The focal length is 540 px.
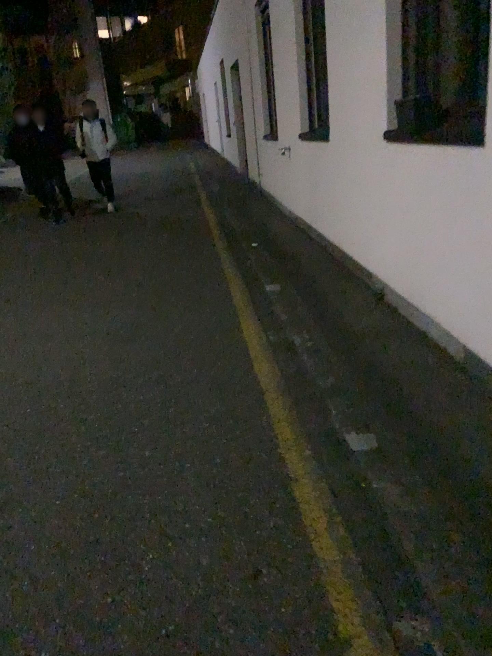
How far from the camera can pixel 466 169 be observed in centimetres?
251

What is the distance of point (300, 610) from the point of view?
1.58 m

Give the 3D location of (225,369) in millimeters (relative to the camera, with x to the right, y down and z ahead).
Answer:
(-110, 275, 3104)

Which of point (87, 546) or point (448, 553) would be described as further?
point (87, 546)

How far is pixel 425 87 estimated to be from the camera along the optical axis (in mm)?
3189

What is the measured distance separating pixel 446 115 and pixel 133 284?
283cm

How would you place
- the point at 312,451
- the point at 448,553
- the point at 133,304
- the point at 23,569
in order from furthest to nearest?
the point at 133,304 > the point at 312,451 > the point at 23,569 > the point at 448,553

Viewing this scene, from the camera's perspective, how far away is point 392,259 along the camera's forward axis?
3596 mm

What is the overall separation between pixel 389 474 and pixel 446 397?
23.7 inches

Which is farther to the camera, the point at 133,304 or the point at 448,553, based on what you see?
the point at 133,304

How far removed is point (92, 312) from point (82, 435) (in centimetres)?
176

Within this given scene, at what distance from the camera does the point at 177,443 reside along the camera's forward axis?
7.96 ft

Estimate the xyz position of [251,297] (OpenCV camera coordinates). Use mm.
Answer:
(48, -181, 4180)

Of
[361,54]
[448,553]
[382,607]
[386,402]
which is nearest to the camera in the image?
[382,607]

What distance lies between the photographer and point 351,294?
3.92m

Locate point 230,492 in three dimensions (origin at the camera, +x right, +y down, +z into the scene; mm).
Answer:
(-55, 657, 2090)

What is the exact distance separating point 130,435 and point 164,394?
392 millimetres

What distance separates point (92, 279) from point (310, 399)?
9.55 feet

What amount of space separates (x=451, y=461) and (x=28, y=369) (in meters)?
2.43

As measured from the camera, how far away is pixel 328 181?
16.2 feet

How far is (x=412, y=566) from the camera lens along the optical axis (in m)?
1.66

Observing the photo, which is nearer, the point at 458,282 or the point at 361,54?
the point at 458,282

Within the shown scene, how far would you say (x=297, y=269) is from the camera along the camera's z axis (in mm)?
4664
